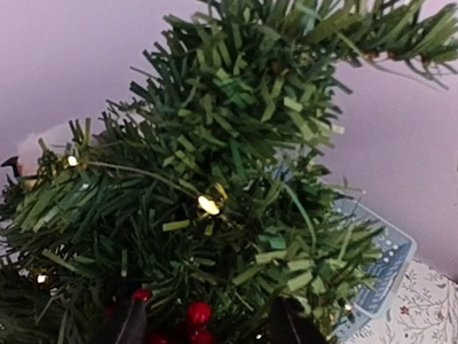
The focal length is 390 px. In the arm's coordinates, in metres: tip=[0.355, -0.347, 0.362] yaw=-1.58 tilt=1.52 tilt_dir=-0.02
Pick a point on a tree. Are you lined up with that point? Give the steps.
Tree: pixel (239, 139)
Going straight down, the gripper lands at: (198, 335)
Offset right in the picture ≈ 0.000 m
Offset up in the picture ≈ 0.029 m
Picture right, in the arm's axes = (cos(yaw), sin(yaw)) = (cos(-1.58), sin(-1.58)) = (-0.009, -1.000)
Picture up, in the arm's axes = (-sin(yaw), cos(yaw)) = (1.000, -0.009)
Move = offset right × picture right + offset up × picture up = 0.000 × (-0.009, -1.000) + 0.029 × (1.000, -0.009) = (0.029, 0.000) m
Goal = tip + move = (0.355, -0.347) + (0.029, 0.000) = (0.384, -0.347) m
Distance to move = √(0.029² + 0.000²) = 0.029 m
Lined up (within 0.02 m)? 0.029 ≥ 0.02, so no
